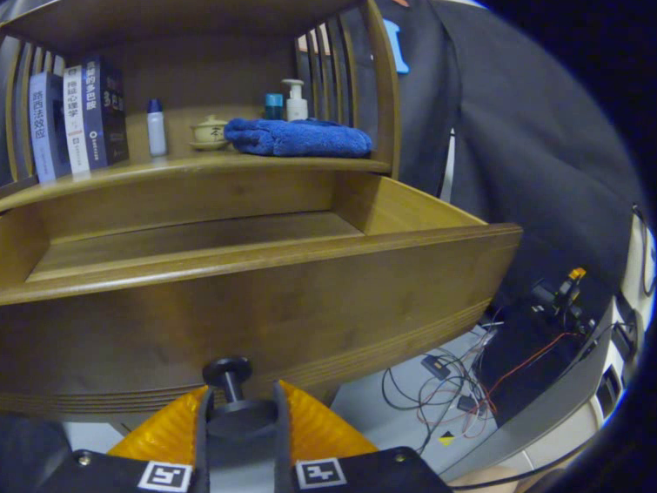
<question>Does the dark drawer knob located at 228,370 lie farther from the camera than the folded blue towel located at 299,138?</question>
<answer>No.</answer>
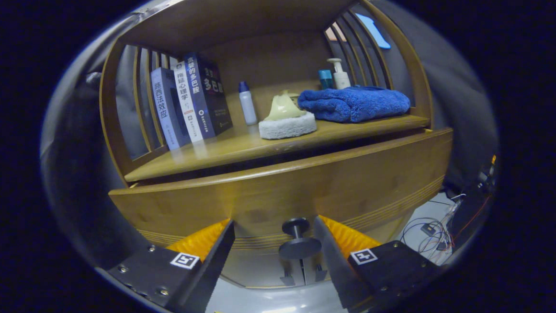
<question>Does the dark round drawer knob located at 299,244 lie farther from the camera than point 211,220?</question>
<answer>No.</answer>
